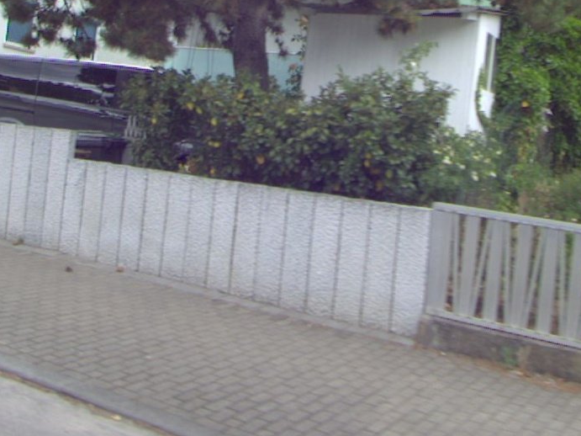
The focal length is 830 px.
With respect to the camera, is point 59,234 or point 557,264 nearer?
point 557,264

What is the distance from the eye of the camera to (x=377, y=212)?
6787 millimetres

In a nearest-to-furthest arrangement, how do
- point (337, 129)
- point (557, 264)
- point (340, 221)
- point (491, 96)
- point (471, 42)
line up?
1. point (557, 264)
2. point (340, 221)
3. point (337, 129)
4. point (471, 42)
5. point (491, 96)

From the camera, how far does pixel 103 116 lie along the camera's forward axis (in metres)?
12.4

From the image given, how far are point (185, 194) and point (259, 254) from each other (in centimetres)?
96

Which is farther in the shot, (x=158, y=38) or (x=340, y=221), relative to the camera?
(x=158, y=38)

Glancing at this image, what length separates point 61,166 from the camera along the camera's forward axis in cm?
845

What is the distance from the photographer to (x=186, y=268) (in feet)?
25.3

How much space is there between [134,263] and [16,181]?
70.3 inches

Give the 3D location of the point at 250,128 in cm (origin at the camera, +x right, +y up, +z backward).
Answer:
(-38, 81, -767)

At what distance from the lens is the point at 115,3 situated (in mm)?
8968

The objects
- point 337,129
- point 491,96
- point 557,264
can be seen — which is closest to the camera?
point 557,264

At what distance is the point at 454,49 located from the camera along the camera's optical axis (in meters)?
8.39

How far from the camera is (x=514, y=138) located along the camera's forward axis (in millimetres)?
8948

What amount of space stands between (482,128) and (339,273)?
271 centimetres

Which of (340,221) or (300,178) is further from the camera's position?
(300,178)

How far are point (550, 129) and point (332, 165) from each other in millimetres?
3863

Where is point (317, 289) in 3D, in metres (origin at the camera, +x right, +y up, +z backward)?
(0.22, -0.56, -7.08)

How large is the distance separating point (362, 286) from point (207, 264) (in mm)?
1525

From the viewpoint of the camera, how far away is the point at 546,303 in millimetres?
6185

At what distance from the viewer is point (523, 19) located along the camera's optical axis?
9.03 m

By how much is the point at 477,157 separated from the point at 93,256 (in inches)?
151

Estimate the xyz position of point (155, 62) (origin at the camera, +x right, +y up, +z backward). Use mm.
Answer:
(-1363, 1503, -8206)
